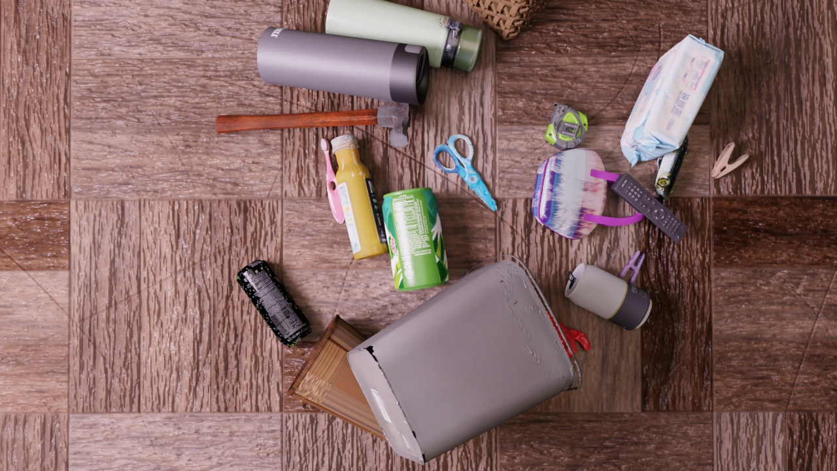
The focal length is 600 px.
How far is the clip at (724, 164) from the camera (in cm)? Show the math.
Edge pixels: (735, 146), (711, 175)
Real size ≈ 5.8 cm
Apparent size = sqrt((735 - 711)^2 + (175 - 146)^2) = 38 px
Distance = focal length * real size / apparent size = 600 * 5.8 / 38 = 91.6 cm
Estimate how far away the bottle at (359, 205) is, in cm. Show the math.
Edge pixels: (342, 135), (372, 257)
Real size ≈ 18.9 cm
Apparent size = sqrt((372 - 342)^2 + (257 - 135)^2) = 126 px
Distance = focal length * real size / apparent size = 600 * 18.9 / 126 = 90.0 cm
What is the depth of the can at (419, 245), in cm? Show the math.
Edge pixels: (406, 189), (423, 289)
Real size ≈ 15.0 cm
Apparent size = sqrt((423 - 406)^2 + (289 - 189)^2) = 101 px
Distance = focal length * real size / apparent size = 600 * 15.0 / 101 = 89.1 cm
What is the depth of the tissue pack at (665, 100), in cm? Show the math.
Edge pixels: (696, 38), (632, 166)
Real size ≈ 21.1 cm
Apparent size = sqrt((696 - 632)^2 + (166 - 38)^2) = 143 px
Distance = focal length * real size / apparent size = 600 * 21.1 / 143 = 88.5 cm
